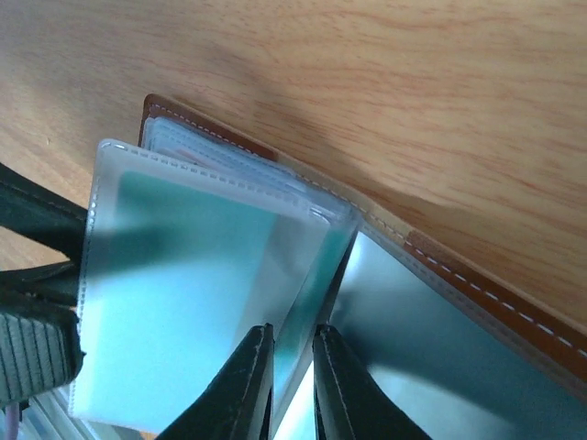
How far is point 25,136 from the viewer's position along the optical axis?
0.203 meters

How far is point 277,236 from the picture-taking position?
0.089 metres

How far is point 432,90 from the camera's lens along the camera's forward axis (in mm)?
76

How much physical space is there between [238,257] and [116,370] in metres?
0.051

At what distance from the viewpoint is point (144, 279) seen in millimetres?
94

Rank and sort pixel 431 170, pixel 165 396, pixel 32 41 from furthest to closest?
pixel 32 41 → pixel 165 396 → pixel 431 170

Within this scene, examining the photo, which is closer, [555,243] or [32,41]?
[555,243]

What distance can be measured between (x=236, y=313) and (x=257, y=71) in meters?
0.068

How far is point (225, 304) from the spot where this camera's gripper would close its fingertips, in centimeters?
2.1

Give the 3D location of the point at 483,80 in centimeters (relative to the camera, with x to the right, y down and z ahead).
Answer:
(3.8, -2.7, 7.0)

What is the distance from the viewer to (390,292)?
0.087 meters

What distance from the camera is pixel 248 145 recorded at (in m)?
0.108

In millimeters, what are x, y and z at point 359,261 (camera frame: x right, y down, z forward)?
(17, 11, 91)

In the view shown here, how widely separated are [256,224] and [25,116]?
0.186 metres

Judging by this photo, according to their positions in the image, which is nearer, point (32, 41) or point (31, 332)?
point (31, 332)

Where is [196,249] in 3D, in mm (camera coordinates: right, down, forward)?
(-24, 8, 92)

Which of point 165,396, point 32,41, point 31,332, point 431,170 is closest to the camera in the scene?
point 31,332

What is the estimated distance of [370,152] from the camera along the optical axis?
8.6 cm

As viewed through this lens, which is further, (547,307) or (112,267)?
(112,267)

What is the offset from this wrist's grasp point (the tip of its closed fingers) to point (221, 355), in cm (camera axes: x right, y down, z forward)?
(-2.1, 0.6, 0.8)

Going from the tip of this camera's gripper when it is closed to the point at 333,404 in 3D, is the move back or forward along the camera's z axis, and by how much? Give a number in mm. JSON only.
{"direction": "back", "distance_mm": 31}

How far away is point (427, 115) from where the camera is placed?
0.077 metres

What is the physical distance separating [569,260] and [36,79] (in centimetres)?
23.1

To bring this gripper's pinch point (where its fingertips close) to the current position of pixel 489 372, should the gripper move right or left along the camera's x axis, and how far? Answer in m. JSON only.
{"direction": "right", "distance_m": 0.043}

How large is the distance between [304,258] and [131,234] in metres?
0.044

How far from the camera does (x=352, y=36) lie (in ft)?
0.275
